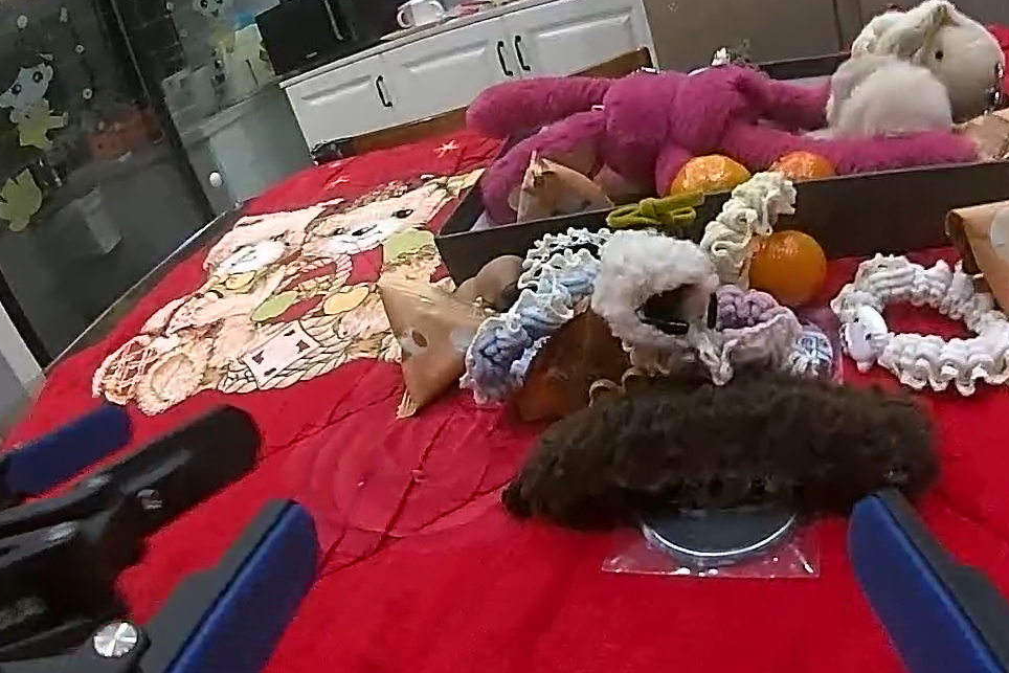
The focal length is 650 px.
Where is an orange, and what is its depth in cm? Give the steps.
Position in the image: (710, 170)
Endpoints: (674, 176), (747, 170)
Size in pixels = √((747 - 674)² + (176 - 170)²) = 73 px
True size ≈ 3.4 cm
Depth = focal length × true size / size in pixels = 650 × 3.4 / 73 = 30.3 cm
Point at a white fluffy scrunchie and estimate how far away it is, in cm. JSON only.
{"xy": [925, 359], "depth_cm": 19.0}
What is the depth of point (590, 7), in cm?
162.6
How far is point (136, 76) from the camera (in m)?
1.523
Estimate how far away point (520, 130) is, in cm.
41.1
